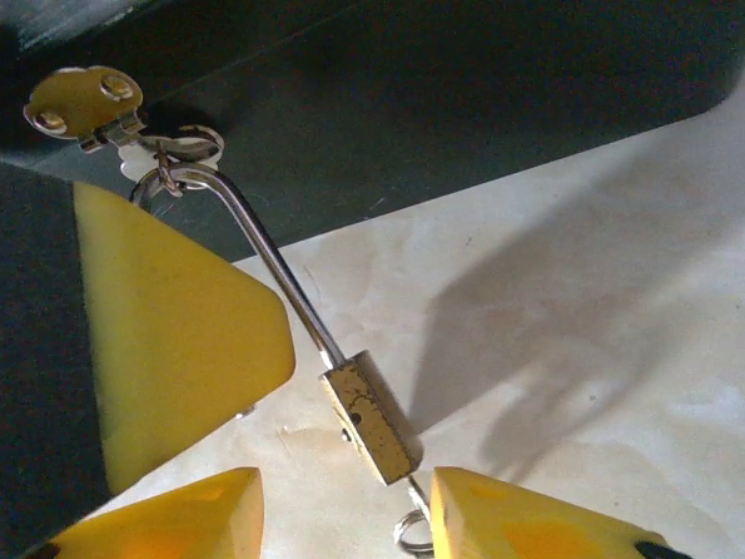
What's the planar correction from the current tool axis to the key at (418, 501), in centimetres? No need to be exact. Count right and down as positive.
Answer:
(+2, +2)
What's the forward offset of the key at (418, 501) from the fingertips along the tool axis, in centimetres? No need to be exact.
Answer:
2
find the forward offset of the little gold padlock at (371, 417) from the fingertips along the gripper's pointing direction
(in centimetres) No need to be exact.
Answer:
1
